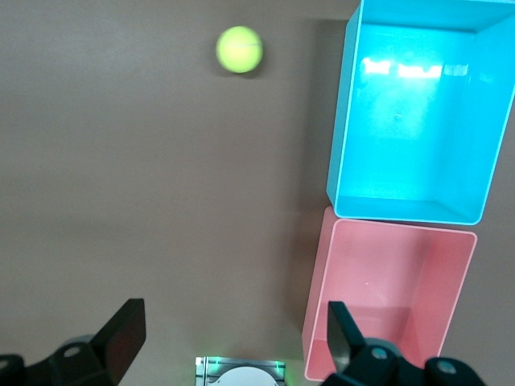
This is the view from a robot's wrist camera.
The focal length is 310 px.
Based on the wrist camera, what up or down move of the end effector aligns it with the ball? Give it in centimetres. Format: JSON Count up as positive.
=> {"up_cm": 24.5}
How far forward must the end effector still travel before its fingertips draw even with the ball? Give it in centimetres. Format: JSON
=> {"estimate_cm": 34.4}
